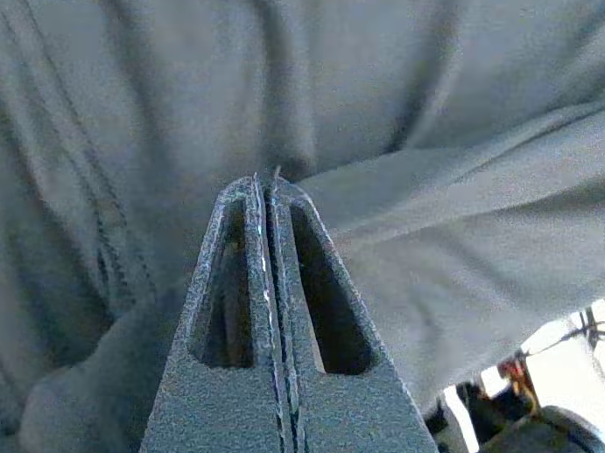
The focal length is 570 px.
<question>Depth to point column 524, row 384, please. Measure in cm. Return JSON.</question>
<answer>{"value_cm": 74.3}</answer>
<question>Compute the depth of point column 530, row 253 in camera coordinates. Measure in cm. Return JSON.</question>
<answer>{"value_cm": 21.8}</answer>
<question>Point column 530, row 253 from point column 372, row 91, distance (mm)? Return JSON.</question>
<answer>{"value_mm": 82}</answer>
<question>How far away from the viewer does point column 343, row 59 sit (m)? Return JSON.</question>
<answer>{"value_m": 0.192}</answer>
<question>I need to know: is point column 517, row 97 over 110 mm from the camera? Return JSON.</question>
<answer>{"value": true}</answer>
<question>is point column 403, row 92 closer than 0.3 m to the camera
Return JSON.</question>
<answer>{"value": true}</answer>
